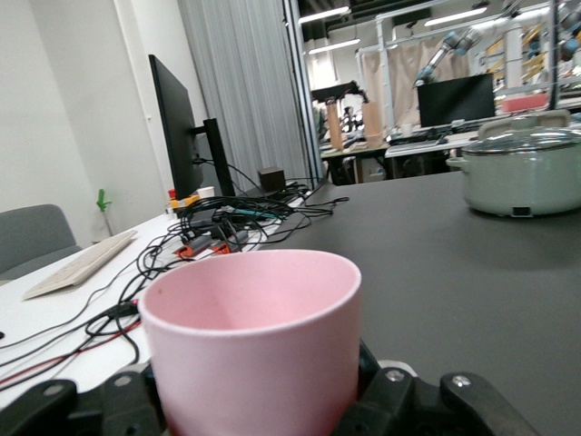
what depth is the point at (x=270, y=332) at
Answer:
Roughly 0.09 meters
depth of the point at (x=91, y=215)
Answer:
Roughly 2.49 meters
How much farther off is the point at (x=477, y=78) than the point at (x=148, y=93)?
Answer:
Roughly 0.43 meters
What's the depth to the point at (x=334, y=123)?
Answer:
Roughly 3.02 meters
Compute the norm of the vector from the point at (x=270, y=332) to the point at (x=334, y=123).
Answer:
Roughly 3.08 meters
